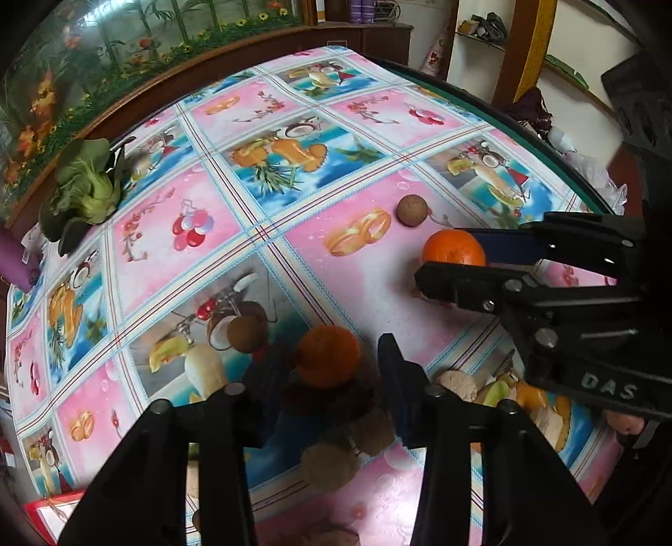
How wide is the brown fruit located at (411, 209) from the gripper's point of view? 2.0 centimeters
